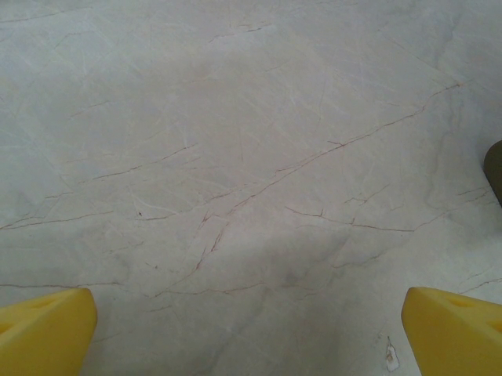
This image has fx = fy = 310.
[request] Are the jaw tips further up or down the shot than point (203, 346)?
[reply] The jaw tips are further up in the shot.
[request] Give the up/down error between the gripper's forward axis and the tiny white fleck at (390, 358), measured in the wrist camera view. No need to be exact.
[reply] Nudge it 4 centimeters down.
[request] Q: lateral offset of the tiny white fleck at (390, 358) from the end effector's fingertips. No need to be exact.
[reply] For the tiny white fleck at (390, 358): 5 centimeters to the right.
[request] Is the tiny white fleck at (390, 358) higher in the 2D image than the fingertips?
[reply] No.
